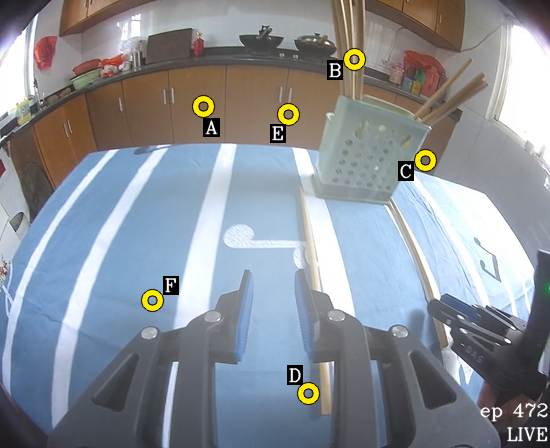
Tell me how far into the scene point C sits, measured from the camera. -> 59.5 inches
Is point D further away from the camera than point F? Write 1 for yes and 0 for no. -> 0
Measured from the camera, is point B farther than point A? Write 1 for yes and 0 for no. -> 0
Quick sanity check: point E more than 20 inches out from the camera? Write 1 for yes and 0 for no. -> 1
